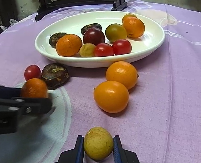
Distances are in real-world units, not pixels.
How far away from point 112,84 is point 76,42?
10.9cm

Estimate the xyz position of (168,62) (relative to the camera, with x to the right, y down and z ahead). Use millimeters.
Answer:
(111, -35, 219)

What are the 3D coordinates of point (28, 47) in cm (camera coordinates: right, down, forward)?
(-18.0, -9.1, 32.7)

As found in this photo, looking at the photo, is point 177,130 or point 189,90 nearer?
point 177,130

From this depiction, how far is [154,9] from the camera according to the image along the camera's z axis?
1.414ft

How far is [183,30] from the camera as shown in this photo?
1.006ft

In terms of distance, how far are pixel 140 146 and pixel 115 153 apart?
1.59 inches

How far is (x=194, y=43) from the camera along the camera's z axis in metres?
0.256

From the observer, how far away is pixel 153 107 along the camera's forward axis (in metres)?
0.158

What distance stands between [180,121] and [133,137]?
0.057 metres

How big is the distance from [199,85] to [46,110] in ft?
0.675

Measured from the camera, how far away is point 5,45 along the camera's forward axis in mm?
384

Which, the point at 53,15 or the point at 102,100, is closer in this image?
the point at 102,100

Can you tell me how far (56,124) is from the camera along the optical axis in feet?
0.506

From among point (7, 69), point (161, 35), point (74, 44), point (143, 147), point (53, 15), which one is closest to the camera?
point (143, 147)

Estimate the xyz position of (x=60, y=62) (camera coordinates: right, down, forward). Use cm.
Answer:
(-5.7, -2.9, 20.2)

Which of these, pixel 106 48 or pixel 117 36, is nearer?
pixel 106 48

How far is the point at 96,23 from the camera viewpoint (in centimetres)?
29.0

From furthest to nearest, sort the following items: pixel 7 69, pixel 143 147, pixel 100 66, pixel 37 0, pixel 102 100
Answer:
pixel 37 0
pixel 7 69
pixel 100 66
pixel 102 100
pixel 143 147

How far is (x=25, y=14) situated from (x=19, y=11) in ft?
0.466

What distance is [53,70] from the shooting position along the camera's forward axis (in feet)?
0.664

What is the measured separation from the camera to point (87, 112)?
6.44 inches

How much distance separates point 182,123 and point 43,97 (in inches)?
6.41
